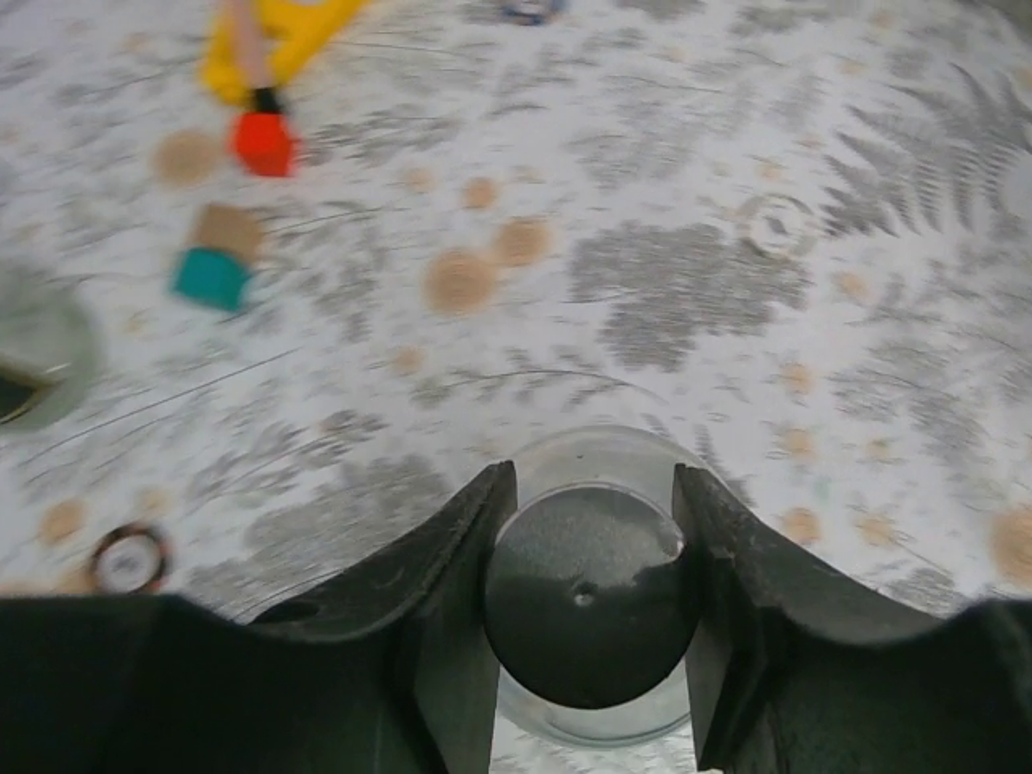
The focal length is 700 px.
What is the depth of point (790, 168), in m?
0.40
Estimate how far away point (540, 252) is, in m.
0.38
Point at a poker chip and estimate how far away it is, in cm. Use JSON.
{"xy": [129, 563], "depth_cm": 34.0}
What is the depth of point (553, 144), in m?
0.40
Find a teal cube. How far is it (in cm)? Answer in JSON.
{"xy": [210, 278], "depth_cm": 35.4}
